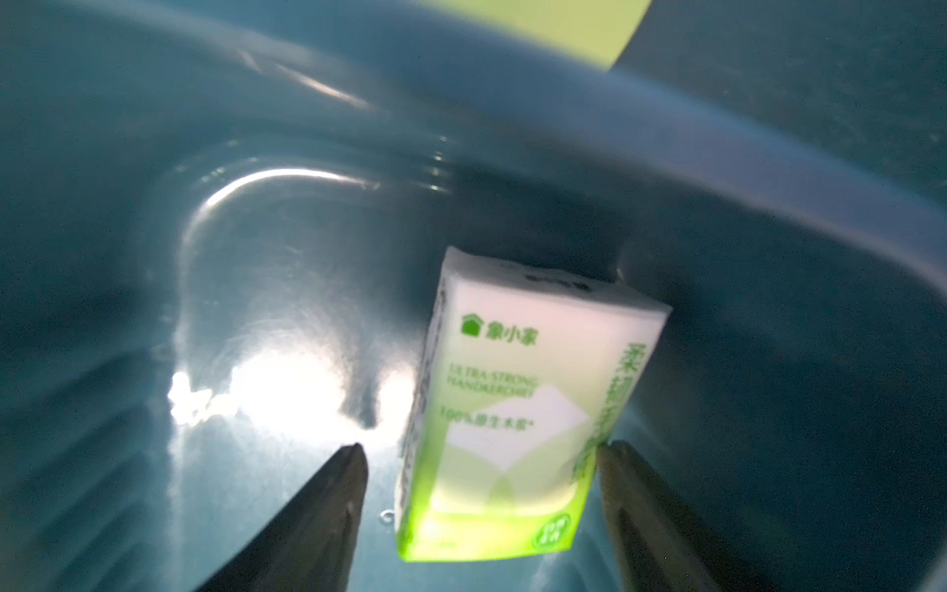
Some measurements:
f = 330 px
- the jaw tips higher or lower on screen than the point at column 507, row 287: lower
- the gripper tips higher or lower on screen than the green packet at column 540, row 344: lower
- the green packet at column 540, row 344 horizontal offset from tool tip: 1.4 centimetres right
